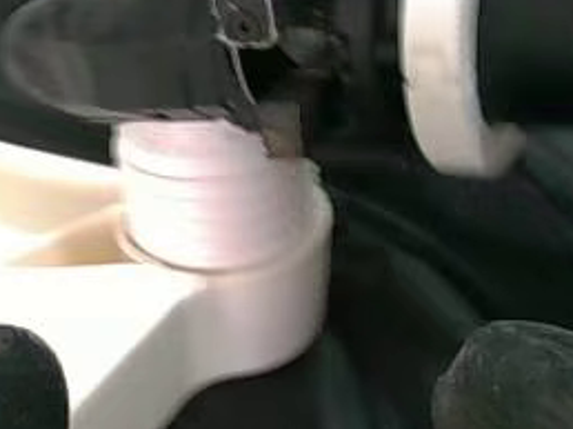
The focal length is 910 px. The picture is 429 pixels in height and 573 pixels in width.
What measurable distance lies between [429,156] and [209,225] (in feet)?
0.21

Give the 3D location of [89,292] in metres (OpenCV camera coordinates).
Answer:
(-0.048, 0.019, 0.218)

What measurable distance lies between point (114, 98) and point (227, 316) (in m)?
0.06

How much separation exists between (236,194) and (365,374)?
0.203 feet

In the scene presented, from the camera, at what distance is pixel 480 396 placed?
0.306ft

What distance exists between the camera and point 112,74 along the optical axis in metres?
0.19

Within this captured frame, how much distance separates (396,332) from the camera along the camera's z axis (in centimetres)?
24.9

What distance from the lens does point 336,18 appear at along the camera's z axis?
0.548 ft

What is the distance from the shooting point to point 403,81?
165 millimetres

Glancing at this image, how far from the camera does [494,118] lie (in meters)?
0.17

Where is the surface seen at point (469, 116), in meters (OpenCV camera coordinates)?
(0.031, -0.016, 0.162)

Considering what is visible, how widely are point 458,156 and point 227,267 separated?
7.2cm

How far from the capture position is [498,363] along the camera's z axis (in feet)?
0.30

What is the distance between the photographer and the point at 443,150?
169 mm

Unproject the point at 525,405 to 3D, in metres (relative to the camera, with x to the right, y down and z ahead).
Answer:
(0.022, 0.018, 0.085)

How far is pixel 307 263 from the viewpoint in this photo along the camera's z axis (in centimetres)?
22.9
